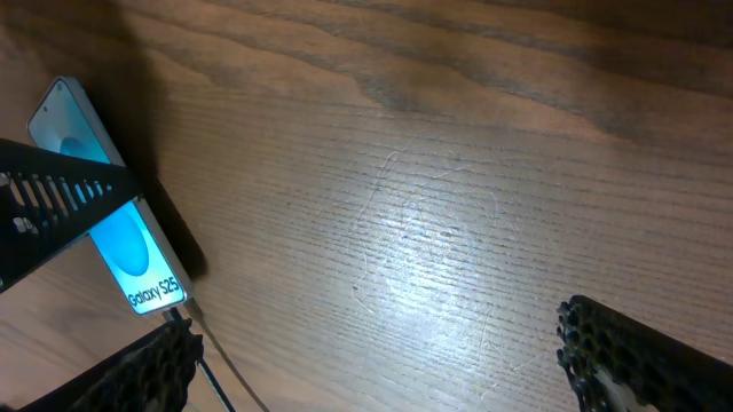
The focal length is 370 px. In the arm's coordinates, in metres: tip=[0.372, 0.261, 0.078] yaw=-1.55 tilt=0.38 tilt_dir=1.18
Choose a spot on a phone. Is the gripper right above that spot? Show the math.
Phone: pixel (67, 131)
Spot straight below the gripper: (426, 234)
Offset right in the image ~ -0.209 m
Offset up in the image ~ 0.041 m
Image right, in the arm's axes = (cos(yaw), sin(yaw)) = (cos(-1.55), sin(-1.55)) = (0.021, -1.000)
Image up, in the arm's axes = (-sin(yaw), cos(yaw)) = (1.000, 0.021)
Move = offset right * image right + offset up * image up = -0.209 * (0.021, -1.000) + 0.041 * (1.000, 0.021) = (0.037, 0.210) m
New position = tip + move = (0.372, 0.261) + (0.037, 0.210) = (0.409, 0.471) m
Distance to move = sqrt(0.037**2 + 0.210**2) = 0.213 m
Lined up (within 0.02 m)? 0.213 >= 0.02, so no
